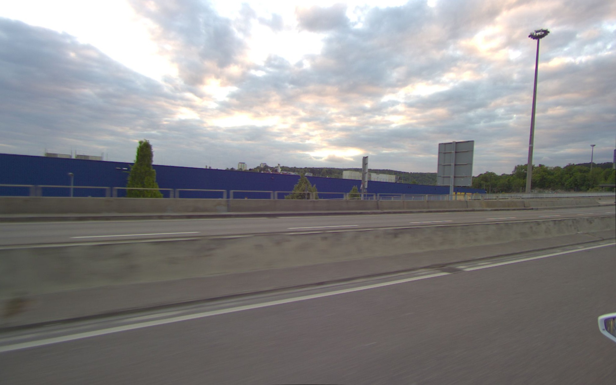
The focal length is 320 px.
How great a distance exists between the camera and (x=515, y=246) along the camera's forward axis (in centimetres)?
883

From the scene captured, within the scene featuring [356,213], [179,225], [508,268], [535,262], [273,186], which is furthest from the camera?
[273,186]

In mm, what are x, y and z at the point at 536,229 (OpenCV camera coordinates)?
(7505, 1098, 10458)

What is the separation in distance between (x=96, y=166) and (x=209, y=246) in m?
47.5

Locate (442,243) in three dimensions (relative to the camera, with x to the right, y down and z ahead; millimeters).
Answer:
(3301, 1159, 7891)

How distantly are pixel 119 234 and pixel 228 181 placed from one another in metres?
46.8

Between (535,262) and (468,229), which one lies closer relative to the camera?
(535,262)

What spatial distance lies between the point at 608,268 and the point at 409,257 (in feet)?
13.9

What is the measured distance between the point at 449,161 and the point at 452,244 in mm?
20906

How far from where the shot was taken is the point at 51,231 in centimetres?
885

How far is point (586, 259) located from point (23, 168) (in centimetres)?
5253

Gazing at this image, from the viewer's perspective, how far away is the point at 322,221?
13308 millimetres

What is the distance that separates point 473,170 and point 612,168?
44.5 meters

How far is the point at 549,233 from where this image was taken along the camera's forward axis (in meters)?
10.9

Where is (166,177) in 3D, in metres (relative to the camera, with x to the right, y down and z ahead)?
(-22.09, -2.56, 48.49)

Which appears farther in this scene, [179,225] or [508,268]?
[179,225]

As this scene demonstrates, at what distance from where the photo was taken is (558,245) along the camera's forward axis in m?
9.61

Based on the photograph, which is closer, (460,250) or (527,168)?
(460,250)

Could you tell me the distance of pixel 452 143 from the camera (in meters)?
26.7

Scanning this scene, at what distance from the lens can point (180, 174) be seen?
49777 millimetres

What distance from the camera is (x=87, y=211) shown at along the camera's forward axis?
39.1 ft

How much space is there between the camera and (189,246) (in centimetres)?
485

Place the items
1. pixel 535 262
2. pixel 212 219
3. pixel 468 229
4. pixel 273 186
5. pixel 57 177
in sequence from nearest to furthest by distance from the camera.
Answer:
pixel 535 262
pixel 468 229
pixel 212 219
pixel 57 177
pixel 273 186
